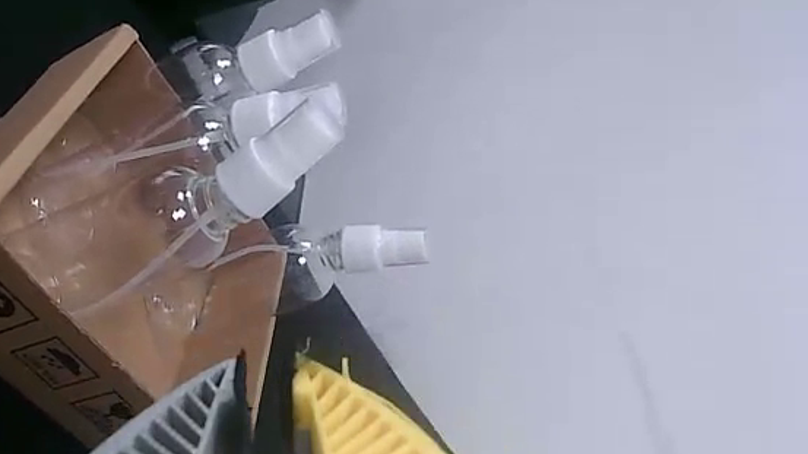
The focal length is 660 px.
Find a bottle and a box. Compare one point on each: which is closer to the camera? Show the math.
Bottle: at (212, 72), depth ≈ 28.4 cm
Box: at (92, 374), depth ≈ 24.2 cm
Comparison: 24.2 < 28.4
Answer: box
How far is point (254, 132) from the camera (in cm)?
24.8
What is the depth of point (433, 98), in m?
1.23
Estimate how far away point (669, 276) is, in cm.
91.2
